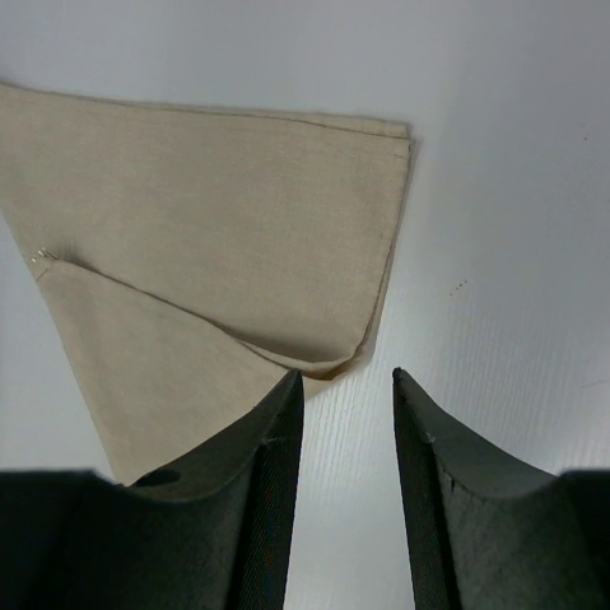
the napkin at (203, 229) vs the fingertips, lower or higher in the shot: Higher.
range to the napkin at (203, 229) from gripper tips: 27.9 centimetres.
